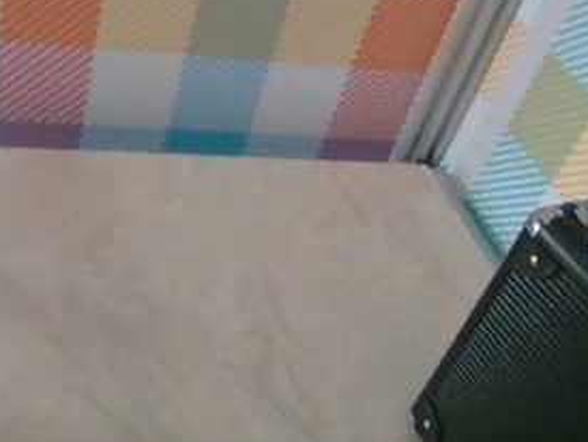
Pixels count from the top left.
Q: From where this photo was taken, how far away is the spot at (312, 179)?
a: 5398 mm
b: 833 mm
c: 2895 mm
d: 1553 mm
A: b
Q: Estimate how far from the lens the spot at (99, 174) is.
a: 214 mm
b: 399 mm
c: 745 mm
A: c
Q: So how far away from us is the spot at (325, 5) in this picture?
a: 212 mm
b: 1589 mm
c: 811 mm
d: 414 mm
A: c
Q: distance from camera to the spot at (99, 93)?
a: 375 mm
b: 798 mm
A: b
